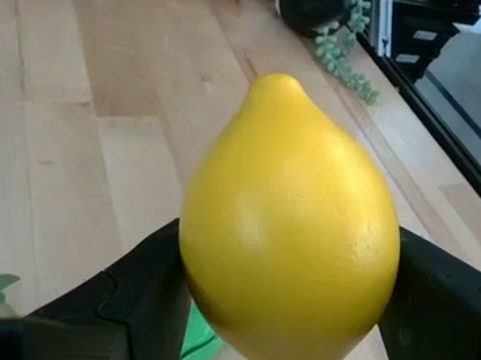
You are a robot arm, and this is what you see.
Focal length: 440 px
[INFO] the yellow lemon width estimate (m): 0.044
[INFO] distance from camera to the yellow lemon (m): 0.074
